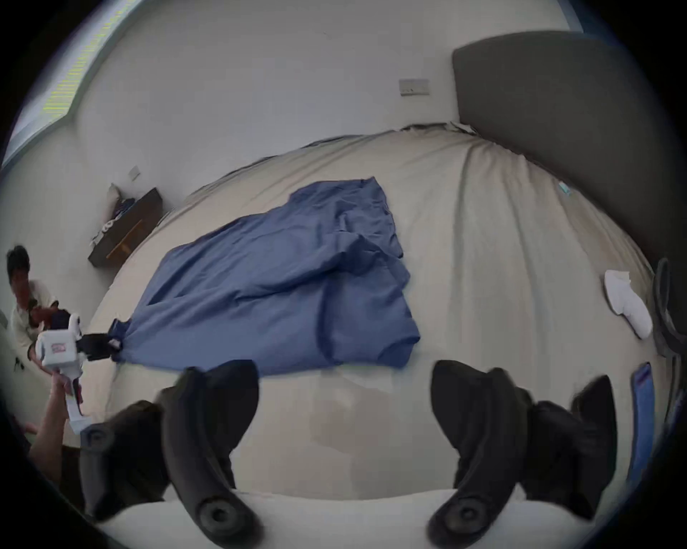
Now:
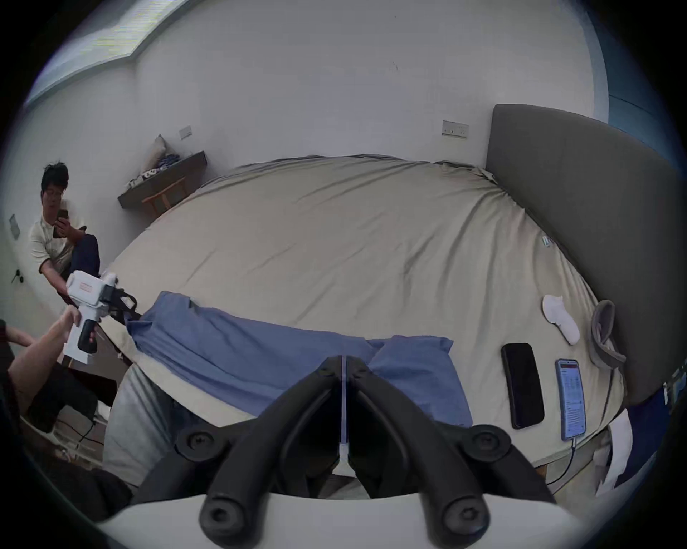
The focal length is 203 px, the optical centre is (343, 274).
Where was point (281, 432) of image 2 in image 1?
on the gripper
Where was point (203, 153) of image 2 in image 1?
[155, 190]
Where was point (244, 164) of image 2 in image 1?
[198, 188]
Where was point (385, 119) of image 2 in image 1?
[333, 96]
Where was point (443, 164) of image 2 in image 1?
[411, 128]
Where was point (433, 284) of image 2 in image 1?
[438, 305]
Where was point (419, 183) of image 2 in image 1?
[386, 152]
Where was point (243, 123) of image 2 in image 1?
[185, 146]
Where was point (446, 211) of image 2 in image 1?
[429, 174]
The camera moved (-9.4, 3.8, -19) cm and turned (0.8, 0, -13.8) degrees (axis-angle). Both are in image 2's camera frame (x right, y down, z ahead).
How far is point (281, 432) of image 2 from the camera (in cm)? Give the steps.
Same point in image 1: it moves with the camera, so can't triangulate
Depth ~ 5.0 cm
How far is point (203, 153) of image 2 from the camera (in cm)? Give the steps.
Same point in image 1: (155, 190)
Lens distortion: too large to triangulate
Depth ~ 133.9 cm
